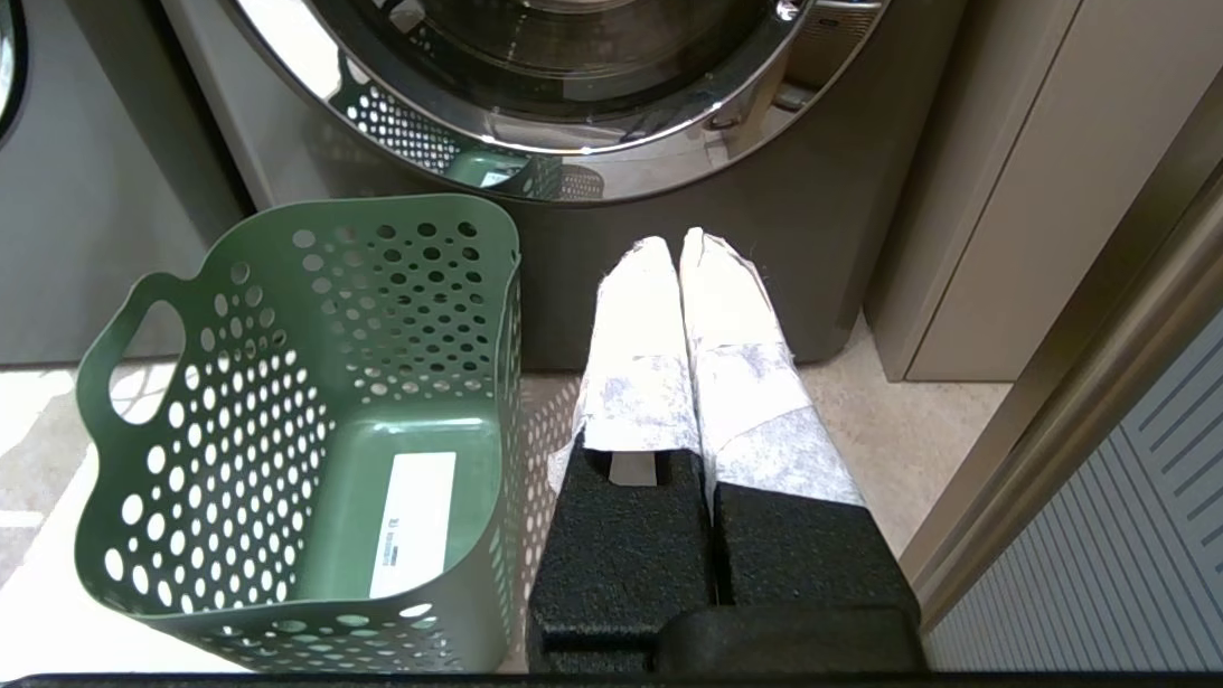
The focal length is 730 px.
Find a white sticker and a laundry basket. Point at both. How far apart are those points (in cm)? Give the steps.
White sticker: at (422, 471), depth ≈ 81.3 cm
Laundry basket: at (298, 529), depth ≈ 72.2 cm
Offset across the image ≈ 10.6 cm
Depth offset = 81.3 − 72.2 = 9.1 cm
Straight-line distance = √(offset across the image² + depth offset²) = √(10.6² + 9.1²) = 14.0 cm
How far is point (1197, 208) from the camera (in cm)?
30.0
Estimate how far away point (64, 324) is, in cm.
85.5
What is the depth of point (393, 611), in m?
0.45
